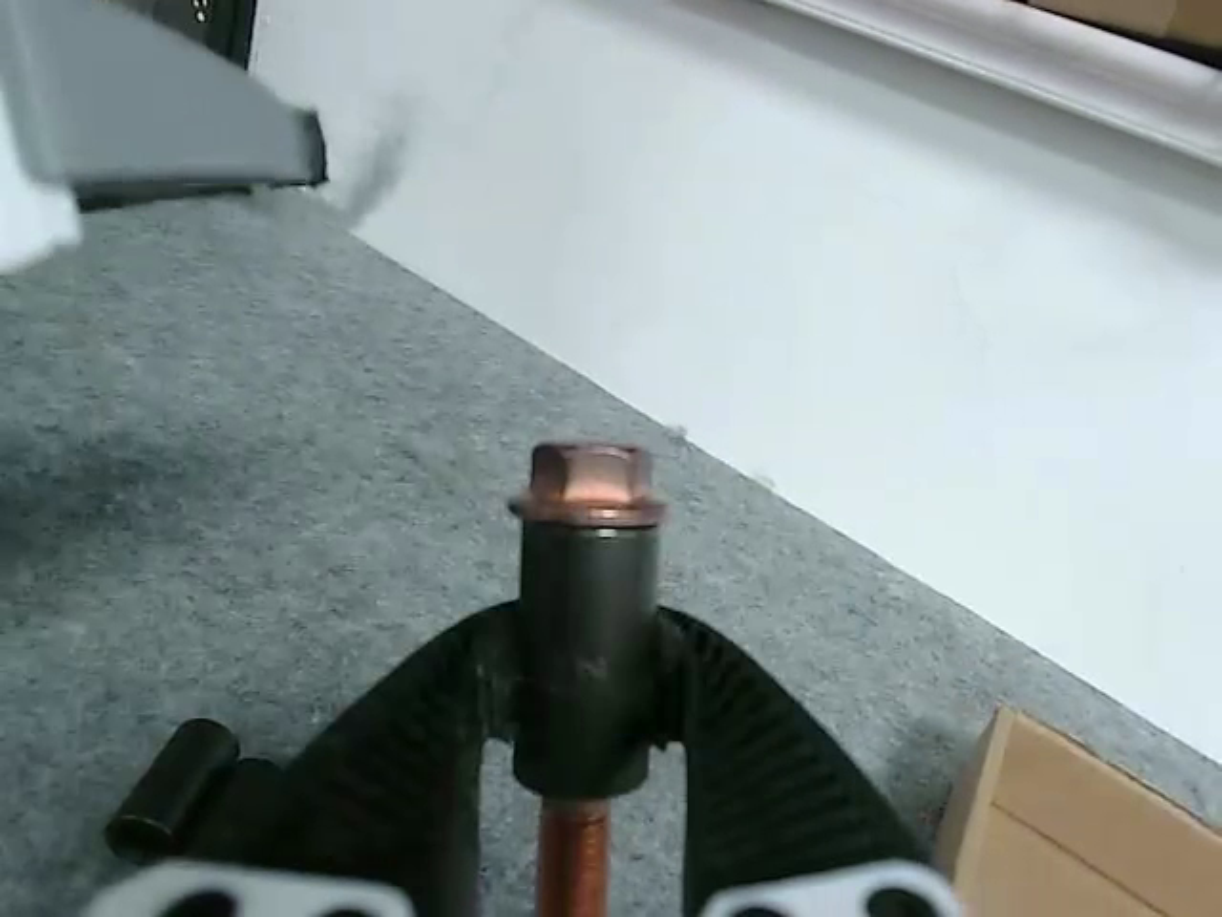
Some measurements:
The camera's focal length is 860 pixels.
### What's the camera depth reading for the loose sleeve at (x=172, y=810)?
21.5 cm.

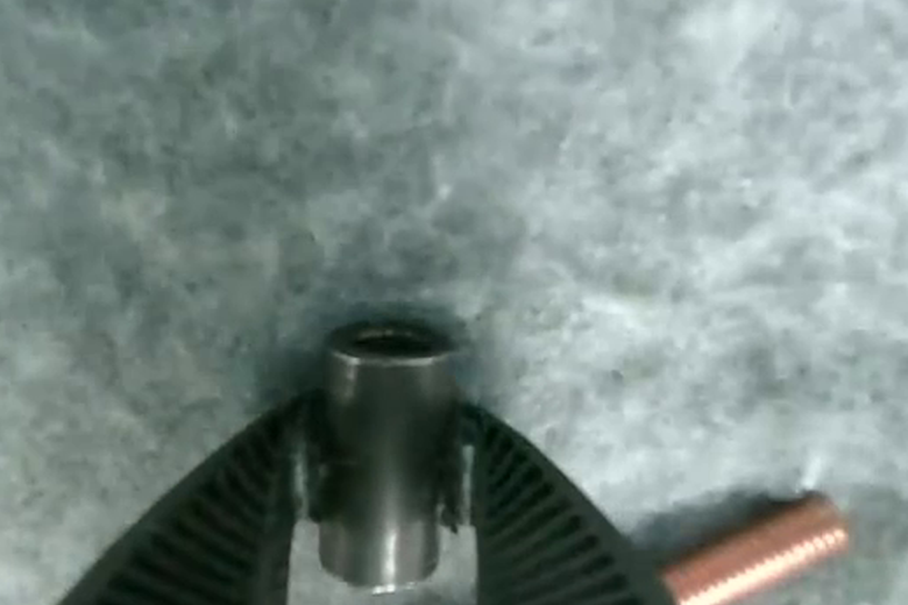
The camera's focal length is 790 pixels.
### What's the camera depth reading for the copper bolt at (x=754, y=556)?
12.0 cm.

